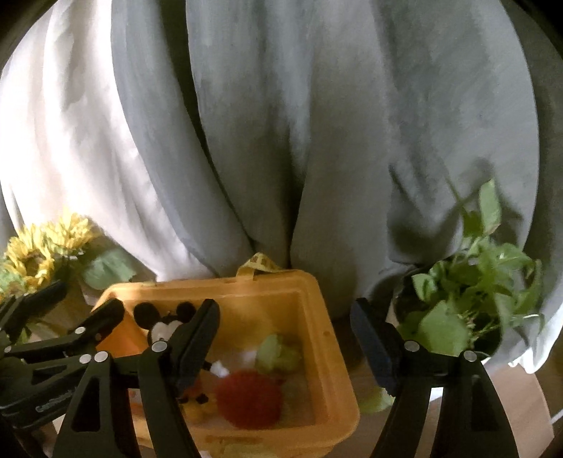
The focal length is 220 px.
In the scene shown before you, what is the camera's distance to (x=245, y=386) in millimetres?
193

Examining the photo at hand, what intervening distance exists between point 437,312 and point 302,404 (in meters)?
0.20

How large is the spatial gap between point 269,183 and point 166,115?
13.4 cm

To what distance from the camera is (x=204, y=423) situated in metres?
0.18

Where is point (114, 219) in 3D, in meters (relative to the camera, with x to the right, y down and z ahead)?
(-0.239, -0.018, 0.253)

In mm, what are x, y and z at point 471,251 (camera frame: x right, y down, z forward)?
(161, 16, 137)

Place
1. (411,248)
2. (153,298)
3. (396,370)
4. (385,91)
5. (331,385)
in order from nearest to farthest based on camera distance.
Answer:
(396,370)
(331,385)
(385,91)
(153,298)
(411,248)

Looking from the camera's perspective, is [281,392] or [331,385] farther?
[281,392]

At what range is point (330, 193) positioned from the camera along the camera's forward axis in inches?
7.52

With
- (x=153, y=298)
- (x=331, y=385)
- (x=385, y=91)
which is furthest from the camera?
(x=153, y=298)

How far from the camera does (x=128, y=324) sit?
0.24m

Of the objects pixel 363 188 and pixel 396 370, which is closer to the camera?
pixel 396 370

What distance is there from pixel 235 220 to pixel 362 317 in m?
0.20

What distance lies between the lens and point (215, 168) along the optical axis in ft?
0.75

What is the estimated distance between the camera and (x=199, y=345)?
0.261 feet

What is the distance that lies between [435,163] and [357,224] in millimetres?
121

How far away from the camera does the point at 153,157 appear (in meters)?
0.21

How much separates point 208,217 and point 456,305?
0.855 ft

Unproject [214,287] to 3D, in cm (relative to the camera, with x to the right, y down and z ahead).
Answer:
(-8.0, 6.8, 24.7)

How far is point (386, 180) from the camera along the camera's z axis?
19.7 centimetres

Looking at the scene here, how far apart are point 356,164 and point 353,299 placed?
190 mm

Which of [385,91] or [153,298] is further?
[153,298]

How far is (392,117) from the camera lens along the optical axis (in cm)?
22.2
